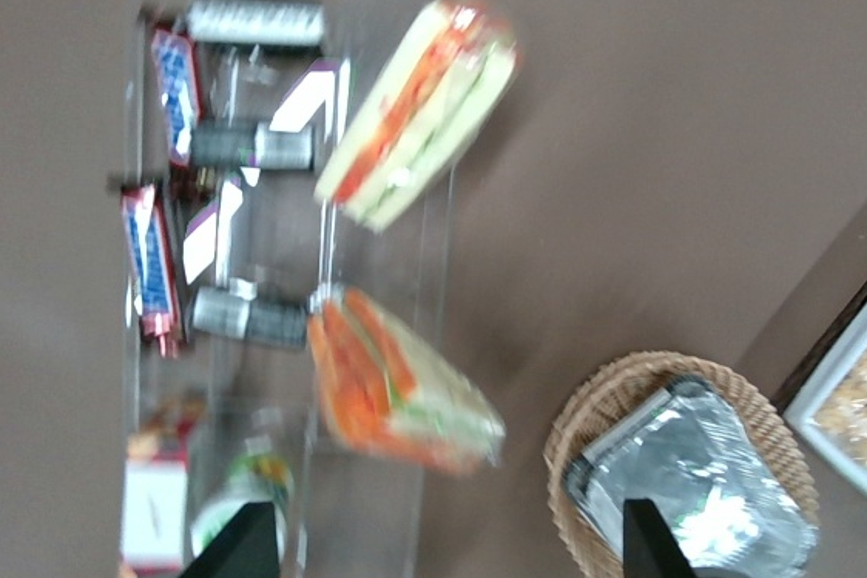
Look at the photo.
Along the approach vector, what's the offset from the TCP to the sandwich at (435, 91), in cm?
Roughly 15.3 centimeters.
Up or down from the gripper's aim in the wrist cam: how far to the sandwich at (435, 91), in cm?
Offset is 13.7 centimeters up.
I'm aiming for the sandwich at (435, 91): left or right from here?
Left, judging by the image.
